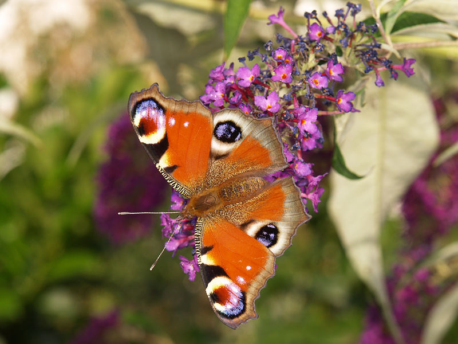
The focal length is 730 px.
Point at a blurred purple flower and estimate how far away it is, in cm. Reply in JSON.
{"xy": [126, 186], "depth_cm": 30.6}
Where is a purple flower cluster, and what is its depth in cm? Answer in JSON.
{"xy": [297, 90], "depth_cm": 16.5}
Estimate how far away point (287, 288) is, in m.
0.36
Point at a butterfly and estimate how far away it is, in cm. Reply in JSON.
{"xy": [222, 192], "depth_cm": 19.0}
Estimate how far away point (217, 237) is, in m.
0.18
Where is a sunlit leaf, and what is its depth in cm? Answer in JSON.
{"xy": [385, 167], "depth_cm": 22.2}
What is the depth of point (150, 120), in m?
0.18
